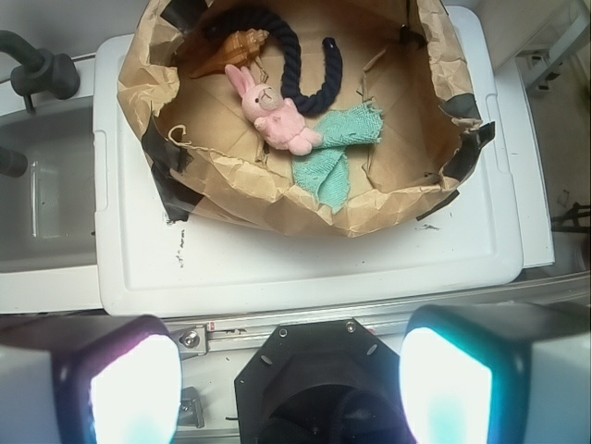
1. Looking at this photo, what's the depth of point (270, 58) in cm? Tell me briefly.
The camera is 30.4 centimeters from point (270, 58).
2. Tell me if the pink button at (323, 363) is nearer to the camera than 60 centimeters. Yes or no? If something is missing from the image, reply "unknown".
unknown
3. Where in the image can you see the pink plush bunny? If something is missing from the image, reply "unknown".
(270, 111)
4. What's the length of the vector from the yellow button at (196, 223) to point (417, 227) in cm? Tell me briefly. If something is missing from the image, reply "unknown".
unknown
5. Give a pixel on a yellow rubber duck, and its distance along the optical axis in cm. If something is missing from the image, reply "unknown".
unknown
